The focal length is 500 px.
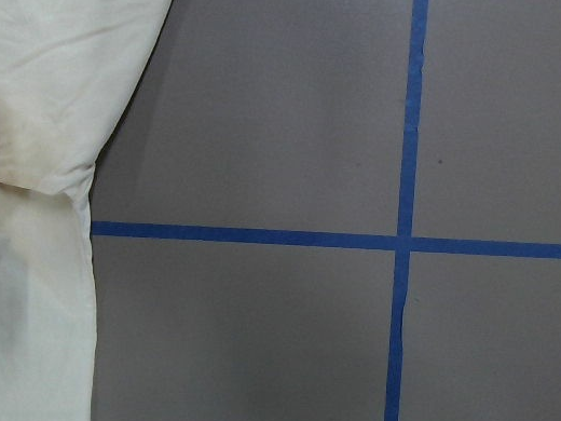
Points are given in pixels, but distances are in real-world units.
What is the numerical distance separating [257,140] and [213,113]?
3.5 cm

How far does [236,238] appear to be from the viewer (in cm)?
34.3

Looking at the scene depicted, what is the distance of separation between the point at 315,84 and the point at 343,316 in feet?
0.52

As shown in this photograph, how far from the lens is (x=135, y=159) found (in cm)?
34.3

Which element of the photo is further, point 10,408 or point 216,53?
point 10,408

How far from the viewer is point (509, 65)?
323 mm

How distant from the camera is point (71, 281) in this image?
1.146ft

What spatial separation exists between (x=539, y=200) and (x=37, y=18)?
357mm

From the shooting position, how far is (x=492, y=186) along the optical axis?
12.98 inches

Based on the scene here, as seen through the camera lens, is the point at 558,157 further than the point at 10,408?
No

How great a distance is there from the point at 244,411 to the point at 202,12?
0.27 meters

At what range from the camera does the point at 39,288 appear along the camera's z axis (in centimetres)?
35.1

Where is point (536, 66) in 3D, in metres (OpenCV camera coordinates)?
(0.170, -0.095, 0.322)

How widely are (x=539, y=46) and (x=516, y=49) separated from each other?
16 mm

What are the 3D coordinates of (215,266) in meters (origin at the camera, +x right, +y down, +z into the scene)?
(-0.045, 0.038, 0.345)

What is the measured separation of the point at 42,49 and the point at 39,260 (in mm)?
142

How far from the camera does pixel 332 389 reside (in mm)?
347

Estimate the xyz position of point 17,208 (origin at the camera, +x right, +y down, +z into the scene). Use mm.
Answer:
(-179, -1, 347)

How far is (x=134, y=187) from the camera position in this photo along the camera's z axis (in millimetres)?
344

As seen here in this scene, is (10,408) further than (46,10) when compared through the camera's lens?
Yes

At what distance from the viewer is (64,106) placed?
1.097 ft
